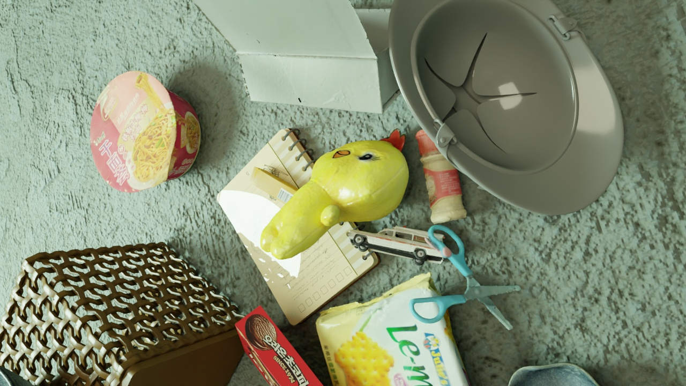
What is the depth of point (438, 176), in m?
0.537
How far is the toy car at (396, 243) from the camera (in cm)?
57.3
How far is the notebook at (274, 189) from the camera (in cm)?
66.1
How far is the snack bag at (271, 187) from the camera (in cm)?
64.4
